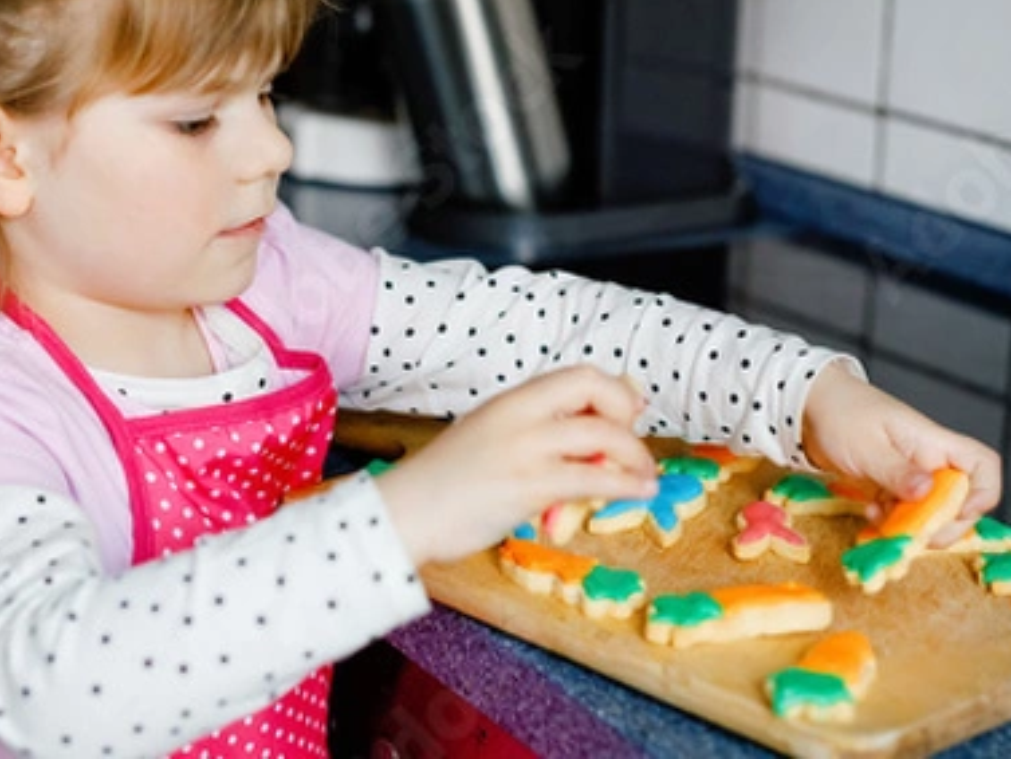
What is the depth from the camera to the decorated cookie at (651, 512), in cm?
88.5
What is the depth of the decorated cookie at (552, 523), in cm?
87.5
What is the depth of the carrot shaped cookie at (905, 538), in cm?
83.2
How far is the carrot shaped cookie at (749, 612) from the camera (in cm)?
78.1
